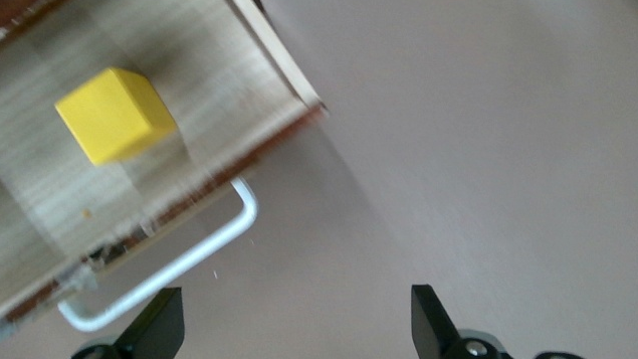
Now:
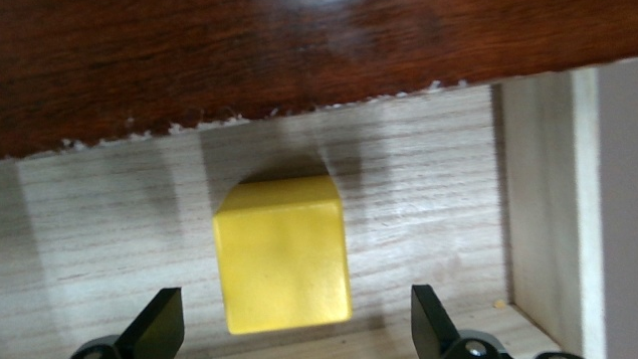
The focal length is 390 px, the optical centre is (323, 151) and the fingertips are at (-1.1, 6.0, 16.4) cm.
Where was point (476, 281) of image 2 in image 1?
[268, 98]
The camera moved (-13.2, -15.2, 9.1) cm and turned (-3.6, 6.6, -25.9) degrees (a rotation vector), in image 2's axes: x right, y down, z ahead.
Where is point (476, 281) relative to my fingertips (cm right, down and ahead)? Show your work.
Same point in image 1: (268, 98)
Lens distortion: small
Without the rotation = (268, 98) rotated by (3.6, -6.6, 25.9) degrees = (257, 43)
Shift in y = 43 − 281 = -238 px
Pixels from centre = 43 − 151 = -108 px
Depth = (focal length × move down − pixels from centre × move ahead) ÷ shift = (390 × (-15.2) − (-108) × 9.1) ÷ (-238) = (-5928 − (-982.8)) ÷ (-238) = -4945.2 ÷ (-238) = 20.8 cm
Right of the camera ≈ 8.3 cm
Down from the camera ≈ 7.0 cm
From the fingertips = (right, down, depth) − fingertips = (8.3, 7.0, 20.8) − (-1.1, 6.0, 16.4) = (9.4, 1.0, 4.4) cm
Between the fingers? no
